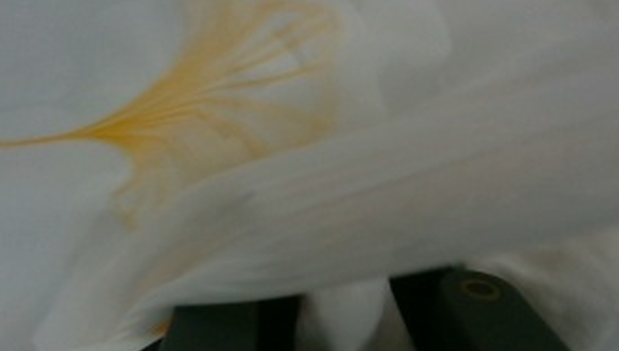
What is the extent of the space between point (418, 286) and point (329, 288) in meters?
0.015

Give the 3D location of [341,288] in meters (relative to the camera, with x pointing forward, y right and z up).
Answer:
(0.088, 0.005, -0.020)

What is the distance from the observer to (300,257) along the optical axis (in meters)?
0.087

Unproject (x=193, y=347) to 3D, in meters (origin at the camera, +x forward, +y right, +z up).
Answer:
(0.067, -0.016, -0.024)

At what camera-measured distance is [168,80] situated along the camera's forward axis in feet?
0.607

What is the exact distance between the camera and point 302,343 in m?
0.085

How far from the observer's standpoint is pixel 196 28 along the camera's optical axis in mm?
193

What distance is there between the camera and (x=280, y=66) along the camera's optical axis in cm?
18.9

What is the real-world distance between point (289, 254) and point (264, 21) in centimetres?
13.3

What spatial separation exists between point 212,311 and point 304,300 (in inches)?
0.67

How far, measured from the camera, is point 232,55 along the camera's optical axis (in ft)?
0.623

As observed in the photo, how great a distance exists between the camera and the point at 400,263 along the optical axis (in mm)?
94

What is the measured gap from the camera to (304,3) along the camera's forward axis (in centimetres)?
20.0

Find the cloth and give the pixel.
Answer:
(26,44)

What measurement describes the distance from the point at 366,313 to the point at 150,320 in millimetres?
38

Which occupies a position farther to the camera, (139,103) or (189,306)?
(139,103)
